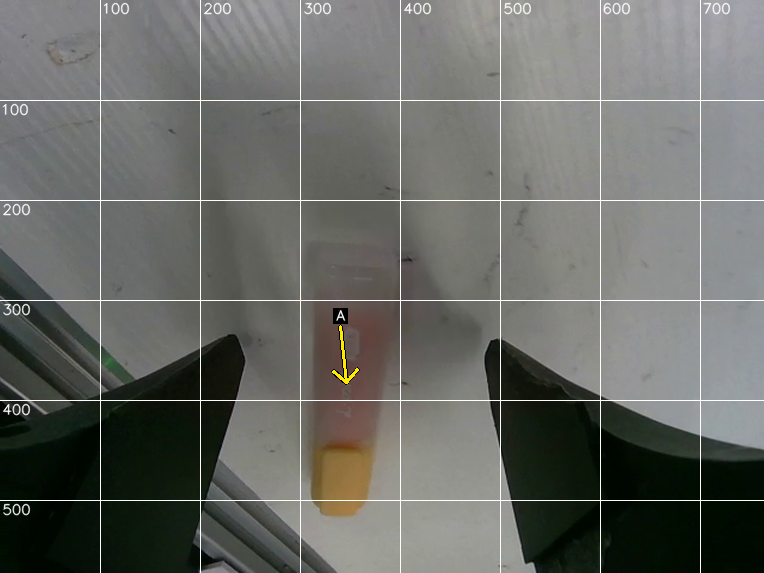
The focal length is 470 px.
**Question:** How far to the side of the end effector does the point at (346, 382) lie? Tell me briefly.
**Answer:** For the point at (346, 382): 0.5cm to the left.

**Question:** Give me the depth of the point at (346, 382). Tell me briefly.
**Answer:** 15.1cm or so.

